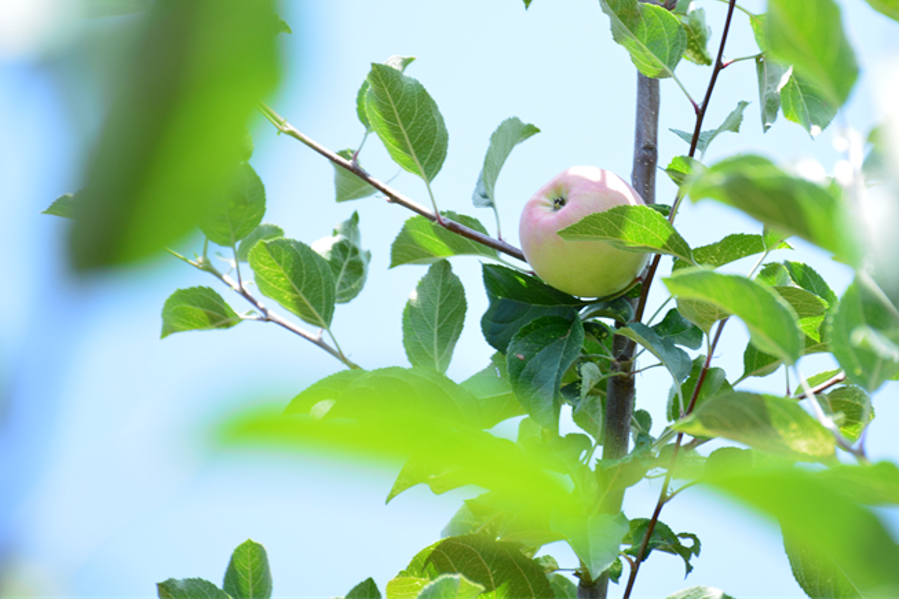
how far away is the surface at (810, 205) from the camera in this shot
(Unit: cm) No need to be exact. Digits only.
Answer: 29
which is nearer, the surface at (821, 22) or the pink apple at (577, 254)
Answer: surface at (821, 22)
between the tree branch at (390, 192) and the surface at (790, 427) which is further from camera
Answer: tree branch at (390, 192)
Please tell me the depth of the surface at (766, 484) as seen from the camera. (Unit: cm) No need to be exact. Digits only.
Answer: 23
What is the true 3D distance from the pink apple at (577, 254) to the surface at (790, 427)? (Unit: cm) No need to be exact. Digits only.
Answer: 28
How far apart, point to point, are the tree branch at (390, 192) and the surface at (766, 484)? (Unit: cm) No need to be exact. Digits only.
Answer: 43
